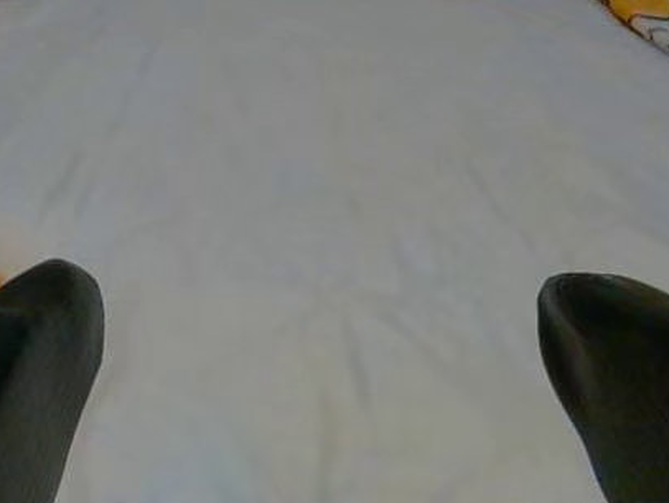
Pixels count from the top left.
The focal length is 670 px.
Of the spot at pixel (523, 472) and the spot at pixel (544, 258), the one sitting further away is the spot at pixel (544, 258).
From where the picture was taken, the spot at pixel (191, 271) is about 38 cm away.
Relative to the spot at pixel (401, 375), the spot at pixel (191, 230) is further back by 8 cm.
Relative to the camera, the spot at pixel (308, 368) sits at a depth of 33 cm.
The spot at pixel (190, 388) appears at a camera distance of 31 cm.
